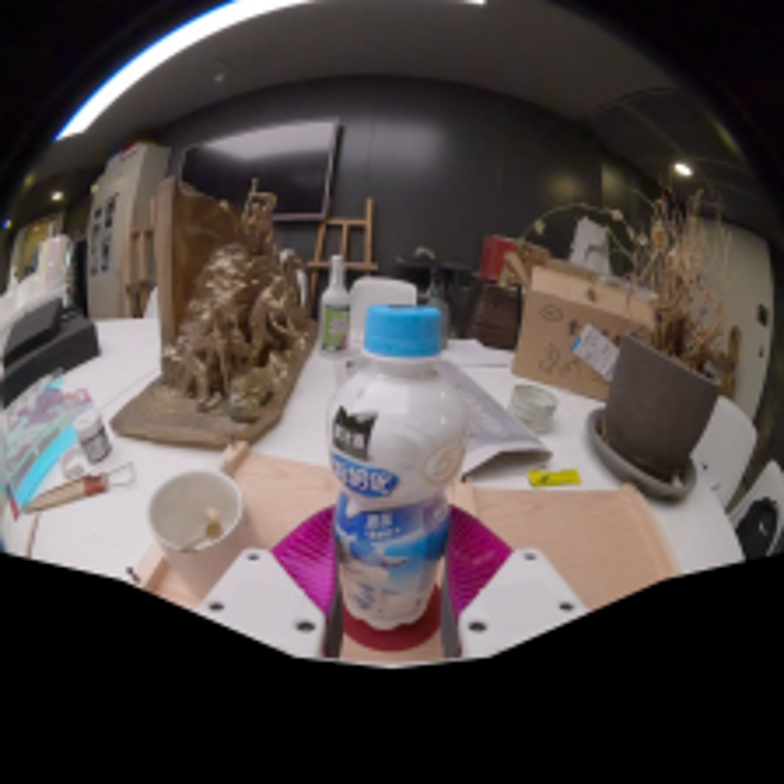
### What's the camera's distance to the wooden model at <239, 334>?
The wooden model at <239, 334> appears at a camera distance of 40.2 cm.

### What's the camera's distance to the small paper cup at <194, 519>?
The small paper cup at <194, 519> appears at a camera distance of 21.7 cm.

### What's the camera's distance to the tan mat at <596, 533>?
The tan mat at <596, 533> appears at a camera distance of 27.2 cm.

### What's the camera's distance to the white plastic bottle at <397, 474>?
The white plastic bottle at <397, 474> appears at a camera distance of 9.6 cm.

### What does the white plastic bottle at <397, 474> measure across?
From the image, the width of the white plastic bottle at <397, 474> is estimated at 4.5 cm.

